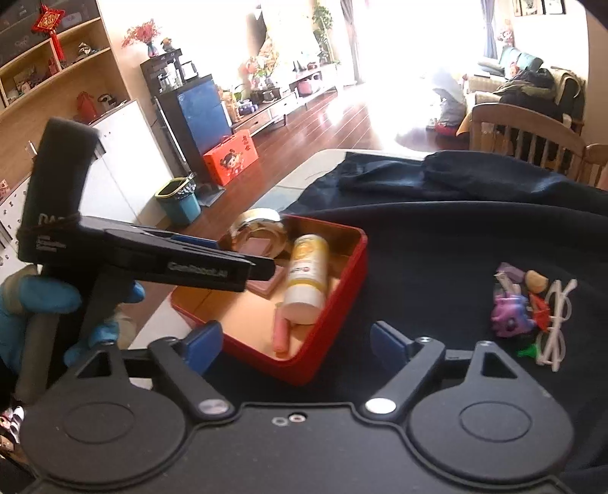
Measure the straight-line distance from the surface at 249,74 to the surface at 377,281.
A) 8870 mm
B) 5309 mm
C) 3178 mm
C)
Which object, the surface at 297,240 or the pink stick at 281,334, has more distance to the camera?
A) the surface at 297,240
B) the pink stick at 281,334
A)
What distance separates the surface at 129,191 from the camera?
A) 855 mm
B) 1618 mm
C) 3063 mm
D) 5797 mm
B)
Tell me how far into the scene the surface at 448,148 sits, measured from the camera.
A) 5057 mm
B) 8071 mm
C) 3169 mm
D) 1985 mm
D)
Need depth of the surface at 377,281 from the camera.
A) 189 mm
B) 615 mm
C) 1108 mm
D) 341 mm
D)
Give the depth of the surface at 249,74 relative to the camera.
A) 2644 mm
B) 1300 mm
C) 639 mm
A)
